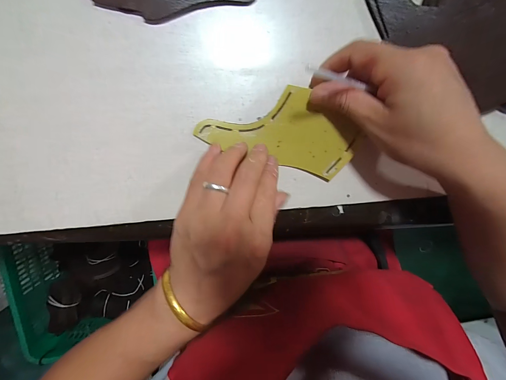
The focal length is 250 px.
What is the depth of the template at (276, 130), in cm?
22.7
